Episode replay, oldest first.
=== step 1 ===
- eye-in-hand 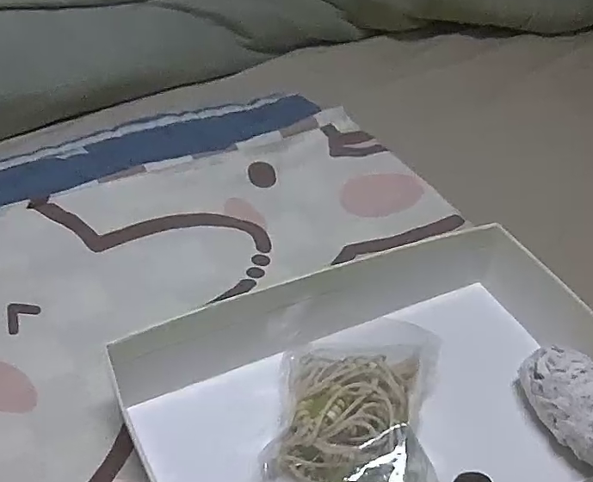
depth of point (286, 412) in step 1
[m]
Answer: about 0.339 m
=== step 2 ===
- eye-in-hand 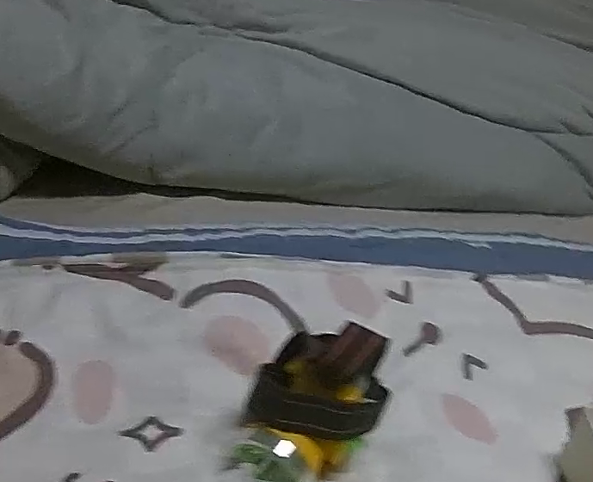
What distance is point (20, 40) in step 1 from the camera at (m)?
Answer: about 0.569 m
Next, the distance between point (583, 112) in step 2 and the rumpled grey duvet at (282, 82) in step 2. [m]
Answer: about 0.392 m
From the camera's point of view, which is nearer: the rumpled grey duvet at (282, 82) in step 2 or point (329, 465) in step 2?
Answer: point (329, 465) in step 2
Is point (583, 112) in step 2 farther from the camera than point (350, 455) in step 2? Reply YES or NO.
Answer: YES
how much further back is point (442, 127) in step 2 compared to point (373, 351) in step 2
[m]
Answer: about 0.367 m
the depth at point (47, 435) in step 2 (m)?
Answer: about 0.355 m
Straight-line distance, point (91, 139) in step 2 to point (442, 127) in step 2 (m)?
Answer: about 0.378 m
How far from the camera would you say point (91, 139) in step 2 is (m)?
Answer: about 0.585 m
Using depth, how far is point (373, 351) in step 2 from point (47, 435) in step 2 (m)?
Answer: about 0.200 m
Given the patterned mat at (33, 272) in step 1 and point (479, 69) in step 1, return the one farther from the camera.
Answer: point (479, 69) in step 1
